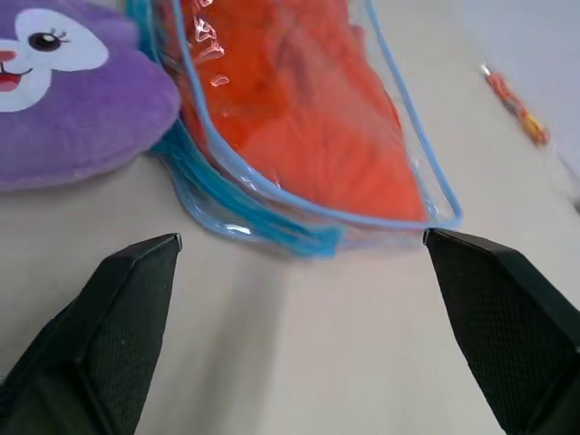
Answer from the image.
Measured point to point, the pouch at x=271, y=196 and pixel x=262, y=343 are 2.3 inches apart.
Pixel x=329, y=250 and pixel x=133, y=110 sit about 4.1 inches from each other.
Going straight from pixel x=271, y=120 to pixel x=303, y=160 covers 0.9 inches.
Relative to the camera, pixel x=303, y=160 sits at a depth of 6.2 inches.
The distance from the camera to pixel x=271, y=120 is 6.1 inches.
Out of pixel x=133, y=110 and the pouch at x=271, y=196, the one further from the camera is the pouch at x=271, y=196.
